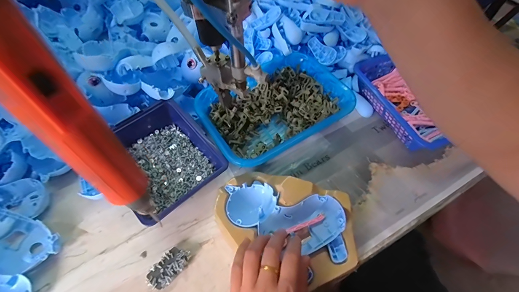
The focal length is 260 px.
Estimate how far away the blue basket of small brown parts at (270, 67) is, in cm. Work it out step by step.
Edge pixels: (213, 140), (331, 72)
True size ≈ 25.6 cm
Size in pixels = √((331 - 213)² + (140 - 72)²) = 136 px
Depth = focal length · true size / size in pixels = 260 · 25.6 / 136 = 48.9 cm
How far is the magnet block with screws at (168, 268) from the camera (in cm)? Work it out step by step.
Edge pixels: (184, 249), (150, 287)
True size ≈ 6.8 cm
Size in pixels = √((184 - 150)² + (287 - 249)²) = 51 px
Depth = focal length · true size / size in pixels = 260 · 6.8 / 51 = 34.7 cm
